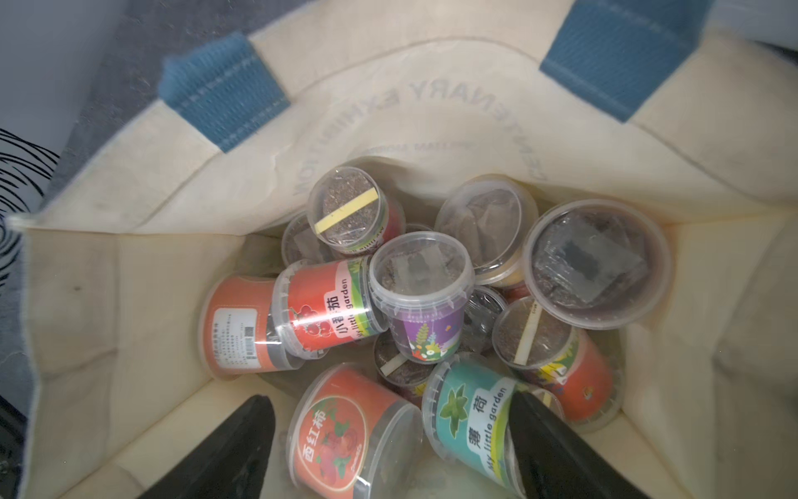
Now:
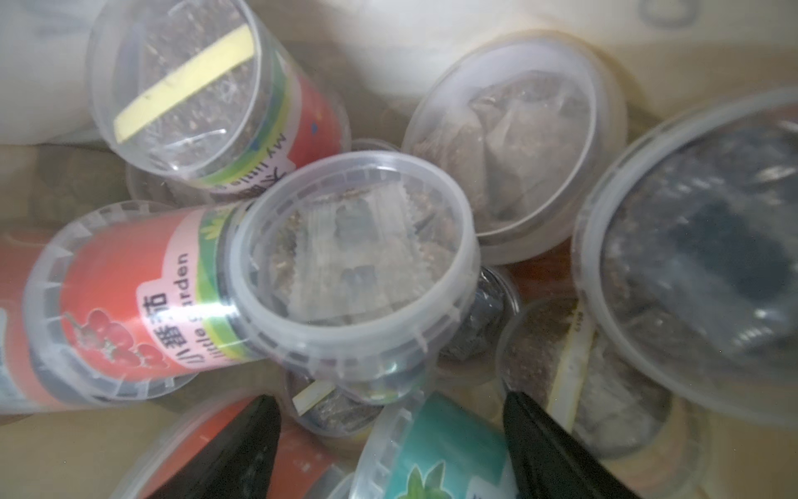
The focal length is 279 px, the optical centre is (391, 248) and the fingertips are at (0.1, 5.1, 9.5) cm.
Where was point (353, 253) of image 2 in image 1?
[418, 275]
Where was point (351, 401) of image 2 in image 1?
[414, 365]
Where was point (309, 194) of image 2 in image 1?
[393, 251]
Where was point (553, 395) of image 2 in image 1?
[519, 346]
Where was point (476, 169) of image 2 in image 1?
[474, 237]
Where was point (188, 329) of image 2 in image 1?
[345, 314]
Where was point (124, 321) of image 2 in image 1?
[317, 310]
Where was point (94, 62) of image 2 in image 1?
[308, 202]
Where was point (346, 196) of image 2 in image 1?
[410, 252]
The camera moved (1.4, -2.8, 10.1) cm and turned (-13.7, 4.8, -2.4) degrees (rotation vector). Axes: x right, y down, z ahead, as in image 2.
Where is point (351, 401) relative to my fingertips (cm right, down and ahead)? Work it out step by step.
In image 1: (414, 365)
Lens distortion: small
Without the rotation = (414, 365) rotated by (13.7, -4.8, 2.4) degrees = (386, 293)
Disparity in y = 293 − 401 = -108 px
Pixels from centre = 293 − 248 = 45 px
Depth = (focal length × move down − pixels from centre × move ahead) ÷ disparity = (279 × (-2.8) − 45 × 10.1) ÷ (-108) = (-781.2 − 454.5) ÷ (-108) = -1235.7 ÷ (-108) = 11.4 cm
Right of the camera ≈ -1.6 cm
Down from the camera ≈ 5.8 cm
Offset = (right, down, depth) − fingertips = (-1.6, 5.8, 11.4) − (0.1, 5.1, 9.5) = (-1.7, 0.7, 1.9) cm
Between the fingers? maybe
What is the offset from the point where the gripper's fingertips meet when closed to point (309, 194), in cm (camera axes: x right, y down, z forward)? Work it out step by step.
In image 1: (393, 251)
Lens distortion: small
Without the rotation = (393, 251) rotated by (13.7, -4.8, 2.4) degrees = (371, 183)
Disparity in x = 371 − 309 = 62 px
Pixels from centre = 371 − 391 = -20 px
Depth = (focal length × move right − pixels from centre × move ahead) ÷ disparity = (279 × 1.4 − (-20) × 10.1) ÷ 62 = (390.6 − (-202)) ÷ 62 = 592.6 ÷ 62 = 9.6 cm
Right of the camera ≈ -2.8 cm
Down from the camera ≈ -1.7 cm
Offset = (right, down, depth) − fingertips = (-2.8, -1.7, 9.6) − (0.1, 5.1, 9.5) = (-2.9, -6.8, 0.1) cm
Between the fingers? no
